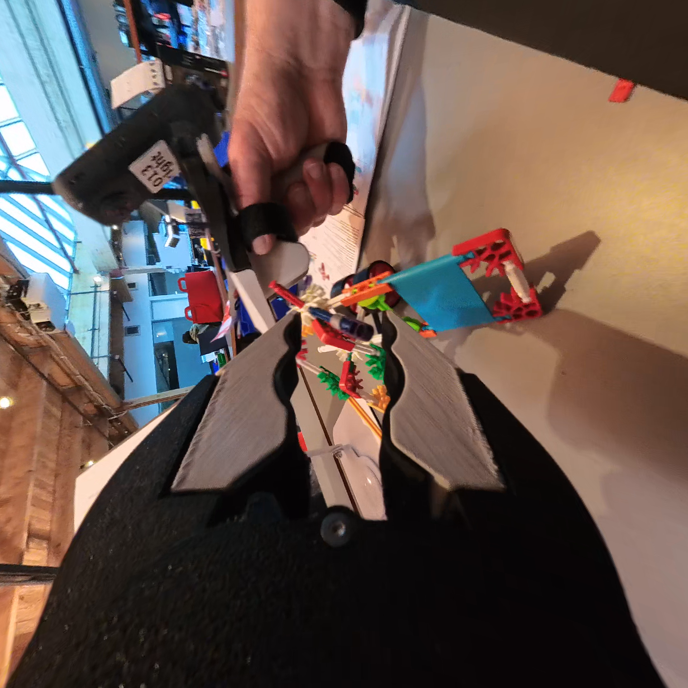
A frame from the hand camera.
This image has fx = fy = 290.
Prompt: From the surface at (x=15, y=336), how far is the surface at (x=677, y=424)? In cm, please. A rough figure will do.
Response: 637 cm

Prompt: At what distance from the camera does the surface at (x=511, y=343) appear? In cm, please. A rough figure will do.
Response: 18 cm

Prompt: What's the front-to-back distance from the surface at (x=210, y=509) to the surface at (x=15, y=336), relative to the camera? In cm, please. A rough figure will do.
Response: 413 cm

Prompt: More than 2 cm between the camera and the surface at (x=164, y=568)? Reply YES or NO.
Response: YES

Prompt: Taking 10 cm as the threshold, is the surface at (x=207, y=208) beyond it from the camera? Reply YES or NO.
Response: YES

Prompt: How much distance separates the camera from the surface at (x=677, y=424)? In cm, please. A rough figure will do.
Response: 12 cm

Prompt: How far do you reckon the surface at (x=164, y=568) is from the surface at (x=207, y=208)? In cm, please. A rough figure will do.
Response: 19 cm

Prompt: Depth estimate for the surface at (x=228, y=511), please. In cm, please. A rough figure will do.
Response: 6 cm

